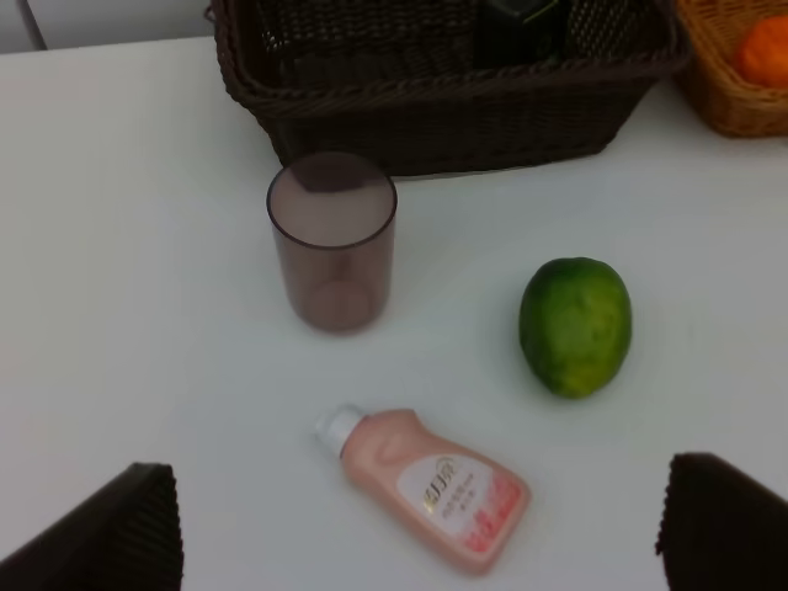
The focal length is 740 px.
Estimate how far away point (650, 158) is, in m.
0.556
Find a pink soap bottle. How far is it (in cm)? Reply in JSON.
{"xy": [425, 484], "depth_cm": 37.9}
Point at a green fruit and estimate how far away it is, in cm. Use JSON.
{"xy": [575, 325], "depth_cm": 40.7}
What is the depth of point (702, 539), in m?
0.108
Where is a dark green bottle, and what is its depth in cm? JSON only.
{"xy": [520, 27], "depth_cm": 49.6}
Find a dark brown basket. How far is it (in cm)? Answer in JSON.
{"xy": [456, 117], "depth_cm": 47.5}
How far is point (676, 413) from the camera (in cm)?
44.4
